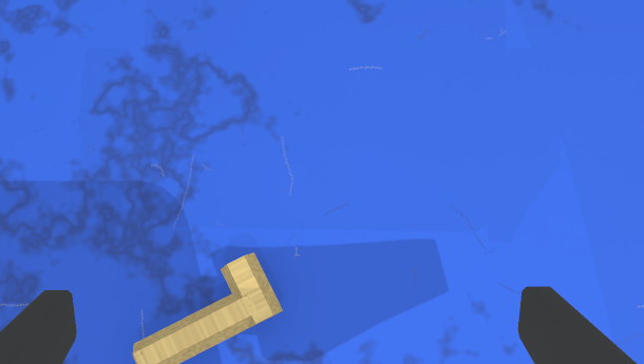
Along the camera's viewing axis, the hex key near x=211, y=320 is 16 centimetres out.
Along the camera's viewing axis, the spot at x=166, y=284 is 17 centimetres out.
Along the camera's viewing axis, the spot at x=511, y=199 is 18 centimetres out.
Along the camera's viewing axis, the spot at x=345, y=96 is 18 centimetres out.
